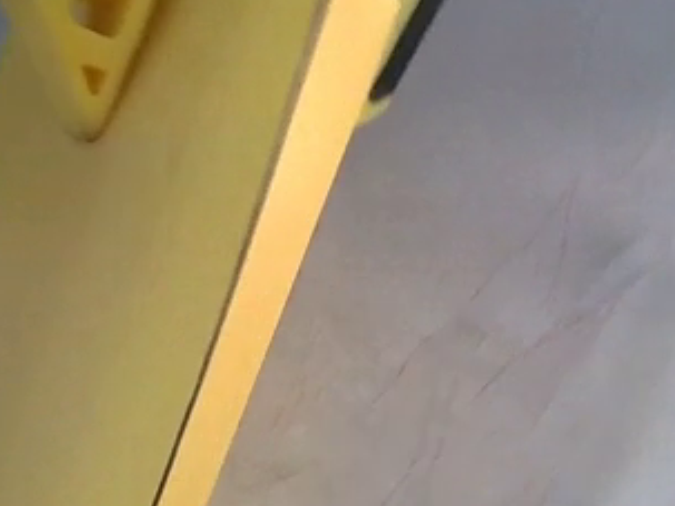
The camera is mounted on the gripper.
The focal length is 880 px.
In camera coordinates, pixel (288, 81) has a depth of 14.0 centimeters.
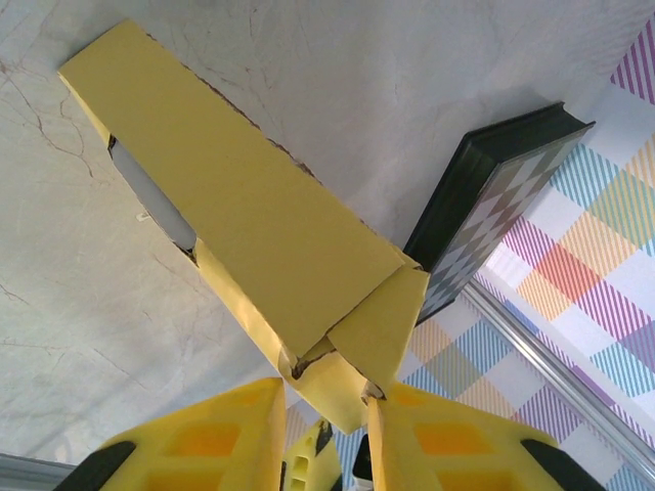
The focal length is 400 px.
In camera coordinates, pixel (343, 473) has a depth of 71.9 centimeters.
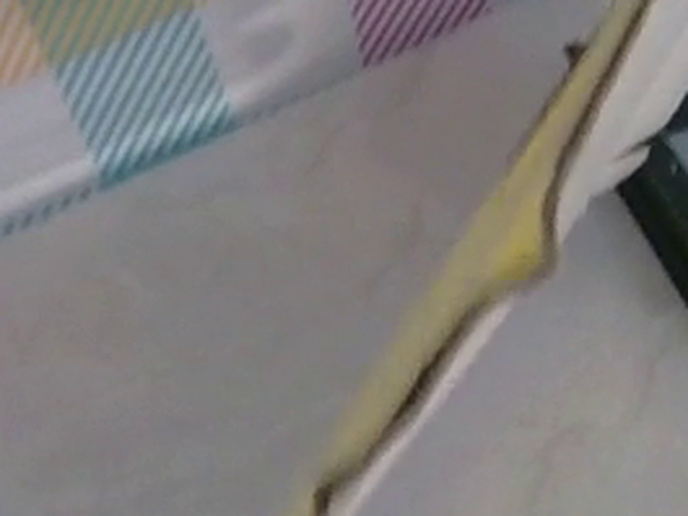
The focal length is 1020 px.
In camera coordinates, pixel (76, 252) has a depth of 55.5 centimeters.
